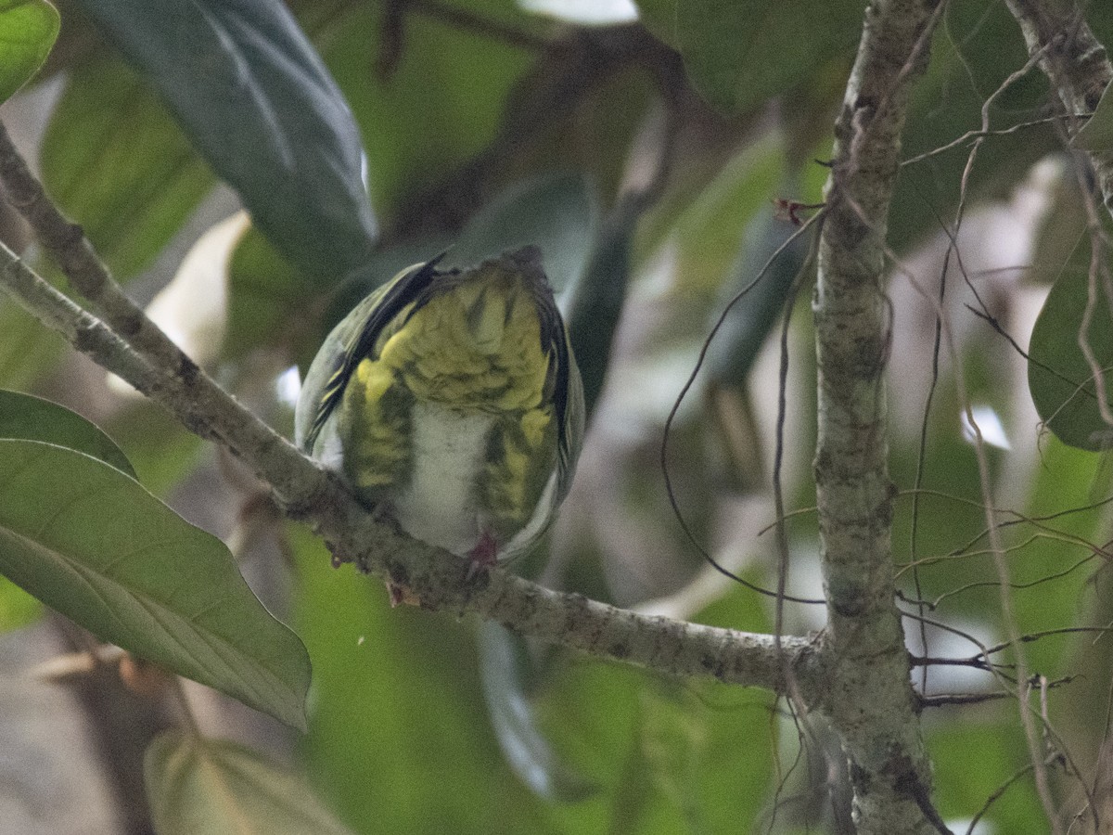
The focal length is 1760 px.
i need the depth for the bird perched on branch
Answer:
68.3 cm
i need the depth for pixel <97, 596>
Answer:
58.0 cm
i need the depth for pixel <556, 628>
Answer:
60.5 cm
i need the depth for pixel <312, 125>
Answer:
69.4 cm
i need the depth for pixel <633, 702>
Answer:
93.9 cm
